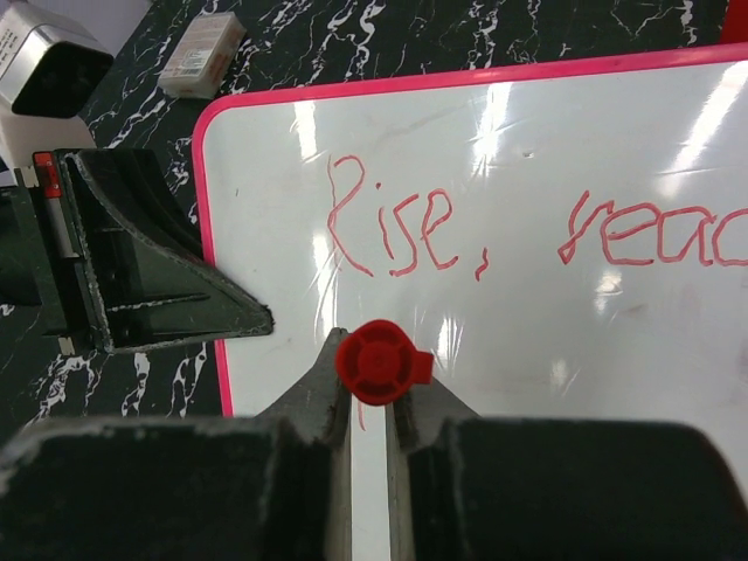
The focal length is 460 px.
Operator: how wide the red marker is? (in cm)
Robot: 1.5
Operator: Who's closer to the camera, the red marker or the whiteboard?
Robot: red marker
